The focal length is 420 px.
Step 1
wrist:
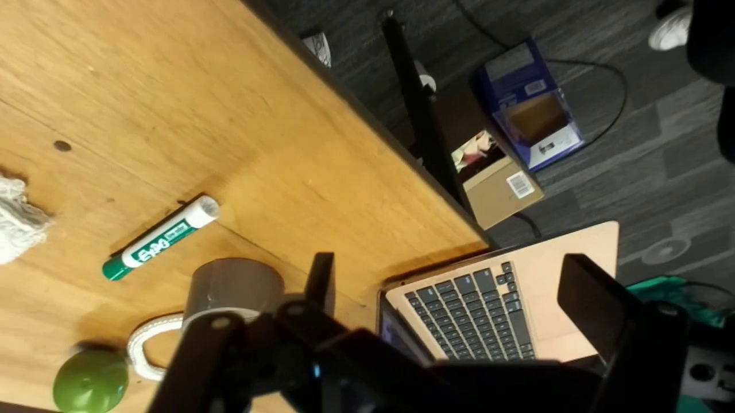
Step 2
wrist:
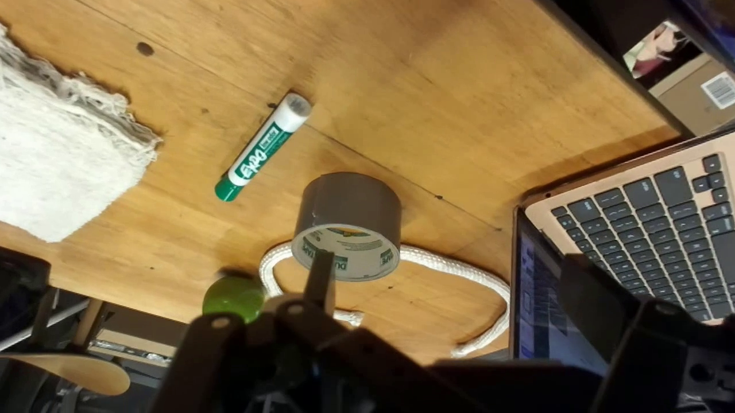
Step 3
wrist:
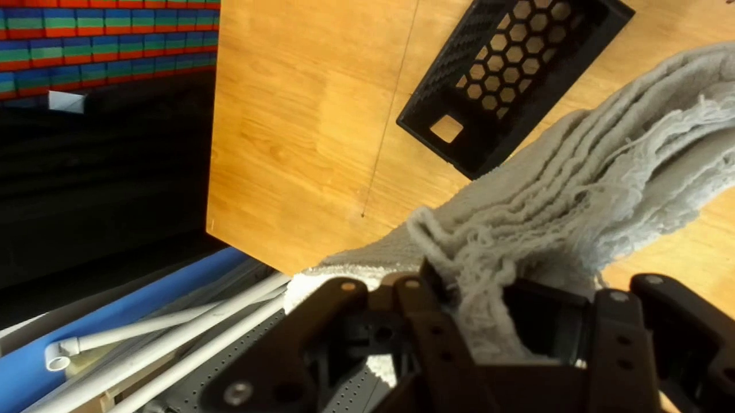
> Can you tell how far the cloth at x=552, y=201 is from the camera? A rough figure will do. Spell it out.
Six inches
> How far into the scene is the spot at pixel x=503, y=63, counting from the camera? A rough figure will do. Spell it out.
Fifteen inches
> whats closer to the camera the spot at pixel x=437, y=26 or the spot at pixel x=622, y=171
The spot at pixel x=622, y=171
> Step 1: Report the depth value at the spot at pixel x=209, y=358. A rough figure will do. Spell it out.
Four inches
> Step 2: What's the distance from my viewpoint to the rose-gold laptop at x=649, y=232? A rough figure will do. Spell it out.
Thirteen inches
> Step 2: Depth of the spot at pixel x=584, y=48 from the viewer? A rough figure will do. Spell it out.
Nine inches
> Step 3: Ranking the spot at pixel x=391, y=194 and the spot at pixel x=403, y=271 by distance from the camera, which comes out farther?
The spot at pixel x=391, y=194
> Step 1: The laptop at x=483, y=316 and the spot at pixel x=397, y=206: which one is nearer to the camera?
The spot at pixel x=397, y=206
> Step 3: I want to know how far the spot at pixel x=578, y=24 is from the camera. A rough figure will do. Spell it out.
Fourteen inches
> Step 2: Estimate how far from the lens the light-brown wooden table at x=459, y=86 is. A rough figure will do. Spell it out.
Ten inches
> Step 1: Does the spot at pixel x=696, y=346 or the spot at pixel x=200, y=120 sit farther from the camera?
The spot at pixel x=200, y=120
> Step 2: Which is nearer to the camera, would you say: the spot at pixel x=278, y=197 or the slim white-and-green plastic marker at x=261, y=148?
The slim white-and-green plastic marker at x=261, y=148
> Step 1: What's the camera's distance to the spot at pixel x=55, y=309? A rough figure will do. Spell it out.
Fifteen inches
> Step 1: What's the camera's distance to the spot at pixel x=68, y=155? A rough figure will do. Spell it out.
Ten inches
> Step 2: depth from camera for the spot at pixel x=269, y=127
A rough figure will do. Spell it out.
Ten inches
